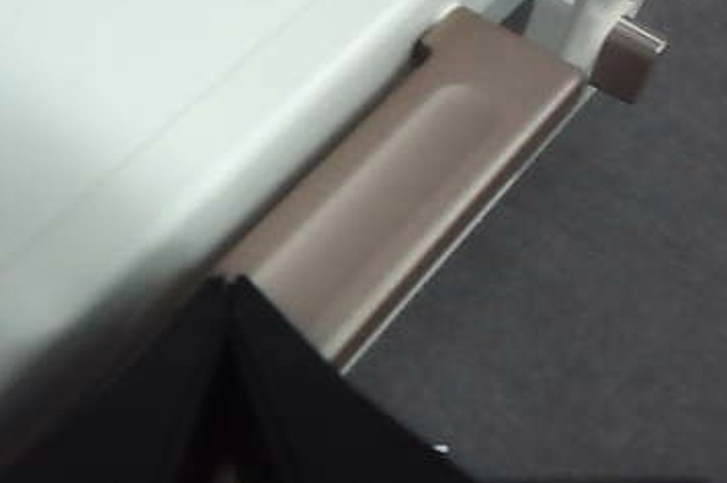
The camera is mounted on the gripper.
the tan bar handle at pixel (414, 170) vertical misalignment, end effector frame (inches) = up 0.4
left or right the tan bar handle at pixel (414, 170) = right
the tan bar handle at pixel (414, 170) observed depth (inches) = 6.0
